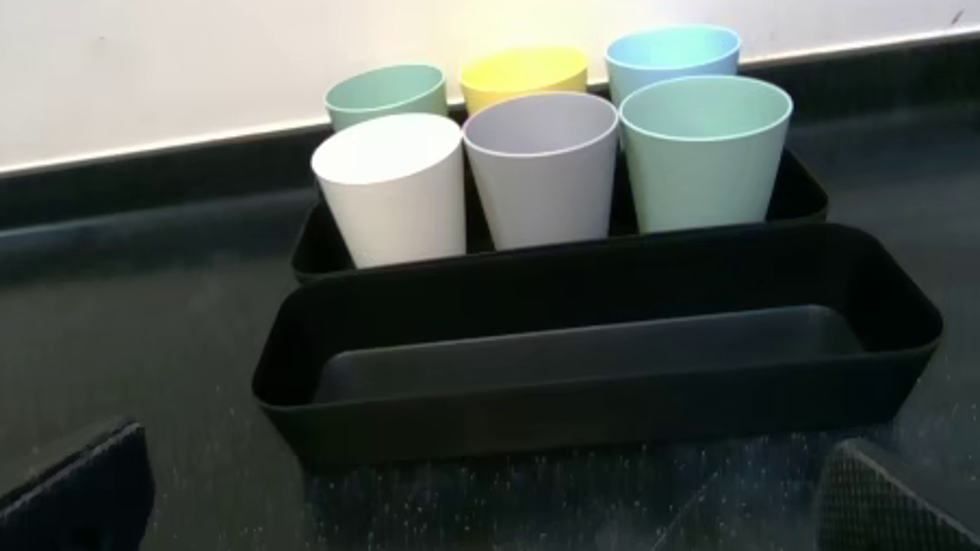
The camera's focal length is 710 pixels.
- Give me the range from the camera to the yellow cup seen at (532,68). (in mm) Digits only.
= 438
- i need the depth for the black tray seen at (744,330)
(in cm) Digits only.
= 32
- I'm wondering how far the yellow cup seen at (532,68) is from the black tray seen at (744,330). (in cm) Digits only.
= 21
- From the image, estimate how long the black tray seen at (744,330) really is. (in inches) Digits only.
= 10
